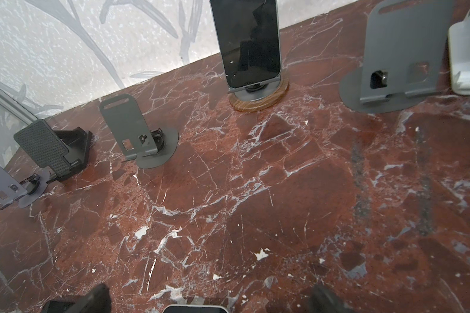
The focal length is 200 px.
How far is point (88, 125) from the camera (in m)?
0.496
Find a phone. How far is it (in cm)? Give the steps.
Position in the image: (245, 19)
Edges: (219, 44), (279, 37)
Size in pixels = √((279 − 219)² + (44 − 37)²) = 60 px
Physical size ≈ 7.1 cm
Depth = focal length × physical size ÷ size in pixels = 200 × 7.1 ÷ 60 = 23.7 cm
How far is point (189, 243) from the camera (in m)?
0.233
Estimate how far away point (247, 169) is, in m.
0.253
